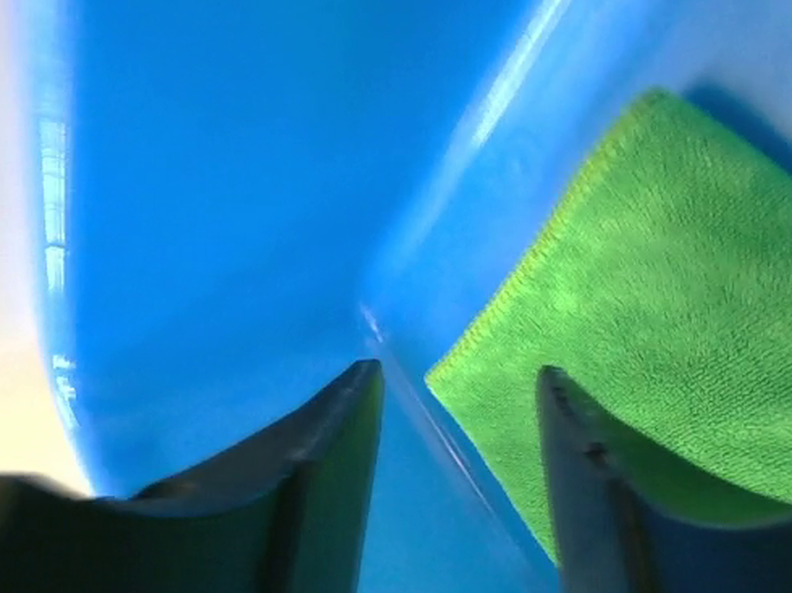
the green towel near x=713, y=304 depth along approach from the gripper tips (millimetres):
18
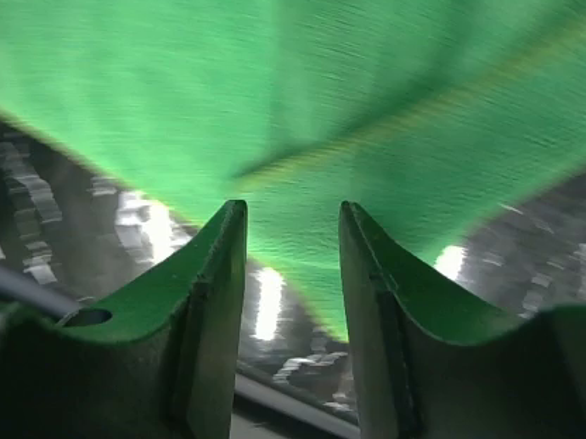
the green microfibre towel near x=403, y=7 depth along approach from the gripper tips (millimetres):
37
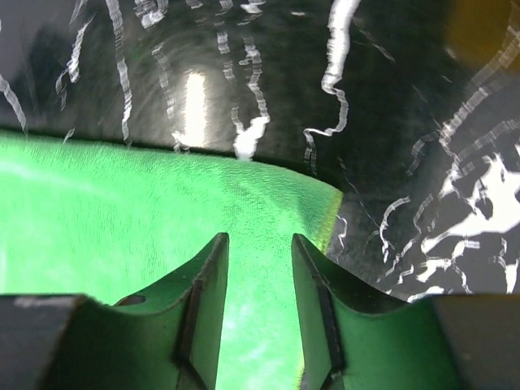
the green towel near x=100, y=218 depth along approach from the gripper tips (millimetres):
34
